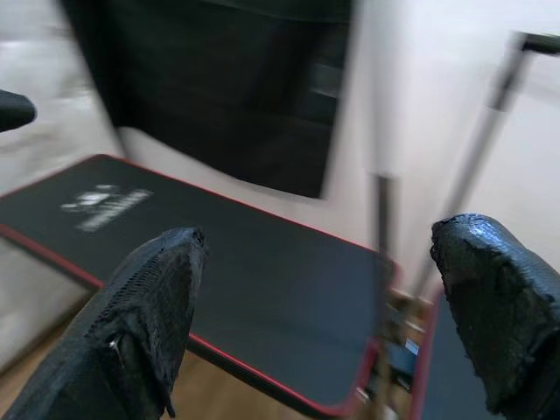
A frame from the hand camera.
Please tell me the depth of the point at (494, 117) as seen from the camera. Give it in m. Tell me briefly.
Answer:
It's 0.604 meters away.
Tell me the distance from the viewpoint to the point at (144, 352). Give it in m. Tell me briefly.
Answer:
The camera is 0.067 meters from the point at (144, 352).
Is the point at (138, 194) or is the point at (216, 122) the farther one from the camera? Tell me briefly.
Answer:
The farther one is the point at (216, 122).
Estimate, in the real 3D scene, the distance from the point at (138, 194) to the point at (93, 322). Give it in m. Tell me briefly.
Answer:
The distance is about 0.662 meters.
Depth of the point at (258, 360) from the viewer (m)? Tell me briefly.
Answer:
Its depth is about 0.413 meters.
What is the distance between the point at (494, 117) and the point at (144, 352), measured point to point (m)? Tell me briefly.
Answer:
0.693 meters
